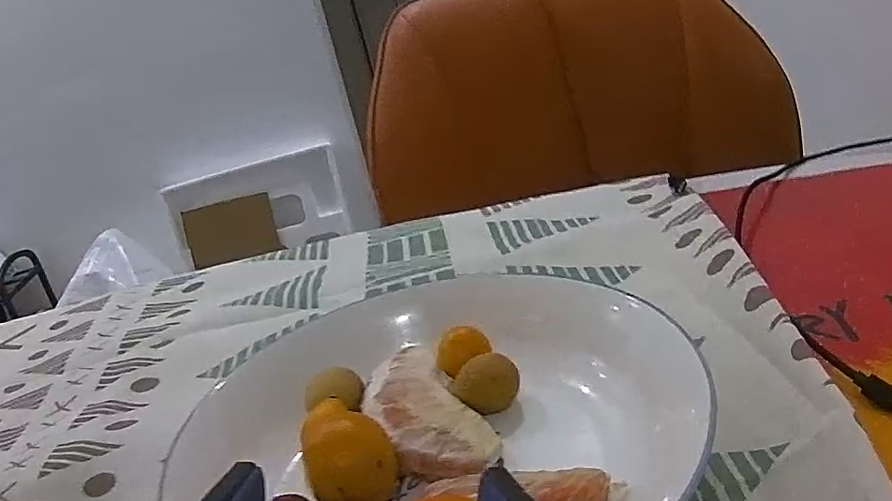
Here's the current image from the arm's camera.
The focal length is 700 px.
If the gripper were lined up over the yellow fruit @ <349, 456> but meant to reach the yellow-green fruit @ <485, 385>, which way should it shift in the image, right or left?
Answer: right
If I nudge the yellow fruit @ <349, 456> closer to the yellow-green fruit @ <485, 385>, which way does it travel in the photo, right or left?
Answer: right
